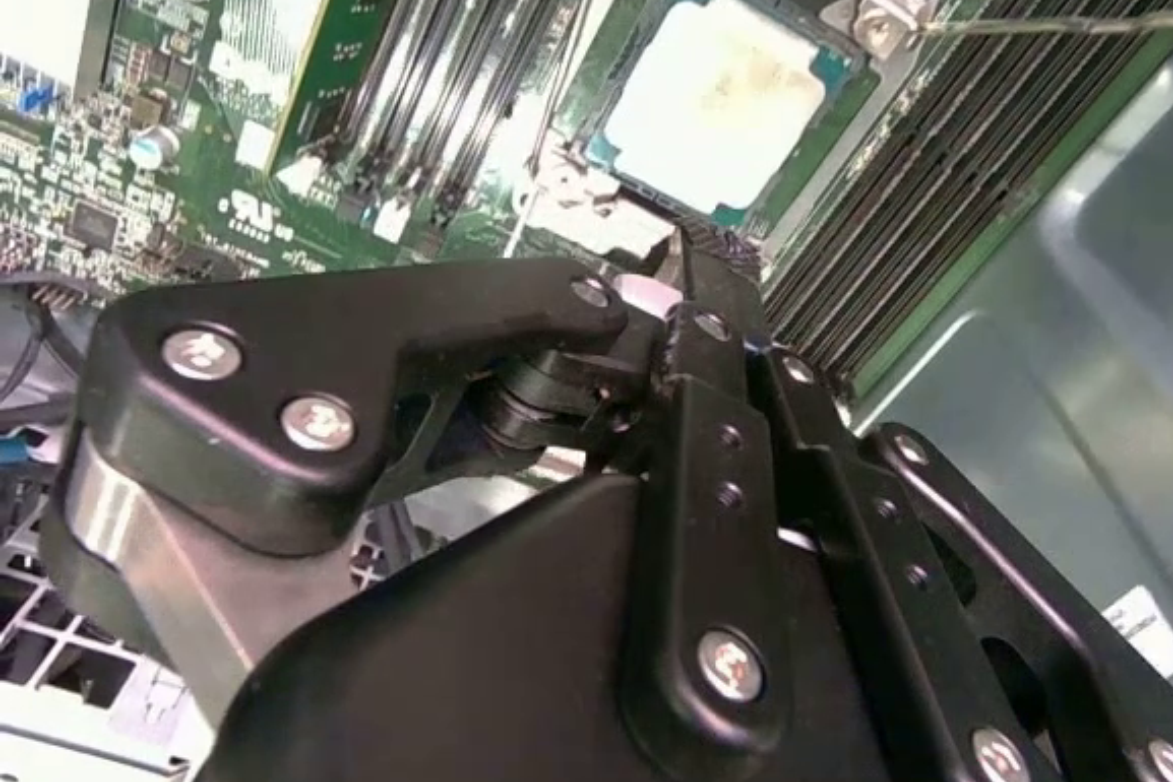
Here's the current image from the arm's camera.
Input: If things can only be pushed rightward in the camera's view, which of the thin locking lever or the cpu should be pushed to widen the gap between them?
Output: The thin locking lever
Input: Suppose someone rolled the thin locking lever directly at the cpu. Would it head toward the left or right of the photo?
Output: Left
